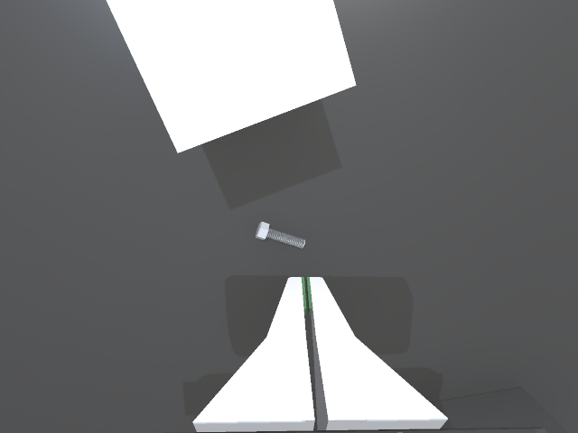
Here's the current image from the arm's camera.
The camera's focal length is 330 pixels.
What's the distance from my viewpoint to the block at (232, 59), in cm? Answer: 7.2 cm.
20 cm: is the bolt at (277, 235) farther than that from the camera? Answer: no
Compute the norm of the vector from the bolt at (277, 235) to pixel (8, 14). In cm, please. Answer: About 11.3 cm apart.
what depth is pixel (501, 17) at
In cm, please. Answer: 12.0 cm.
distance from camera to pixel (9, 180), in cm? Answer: Approximately 11.6 cm.
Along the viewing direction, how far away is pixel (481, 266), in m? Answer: I'd estimate 0.150 m.
